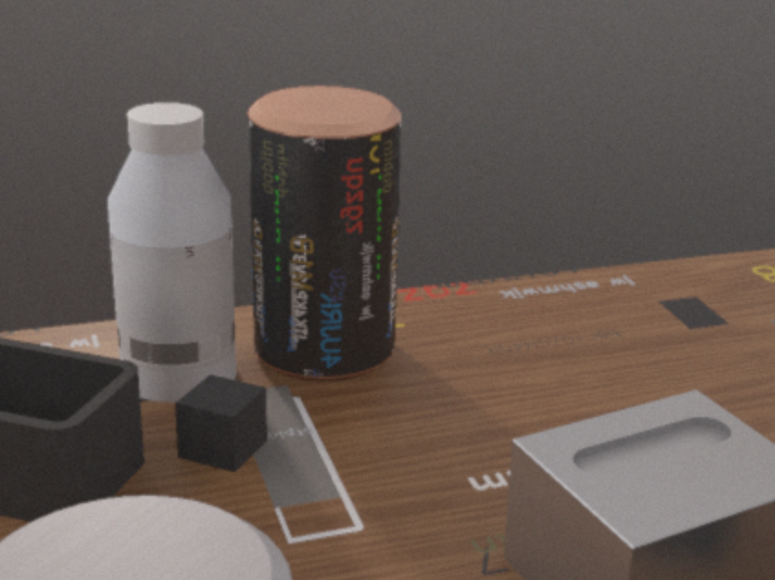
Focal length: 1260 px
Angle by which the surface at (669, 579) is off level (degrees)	90
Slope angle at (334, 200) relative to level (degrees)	90
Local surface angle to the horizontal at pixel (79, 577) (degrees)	0
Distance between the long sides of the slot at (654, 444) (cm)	1.8
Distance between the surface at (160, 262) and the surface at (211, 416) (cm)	7.2
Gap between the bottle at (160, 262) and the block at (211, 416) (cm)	2.6
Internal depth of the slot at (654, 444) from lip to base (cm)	0.3
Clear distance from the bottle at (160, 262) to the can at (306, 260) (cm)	1.0
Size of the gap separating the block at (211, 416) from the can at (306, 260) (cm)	4.9
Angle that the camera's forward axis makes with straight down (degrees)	65
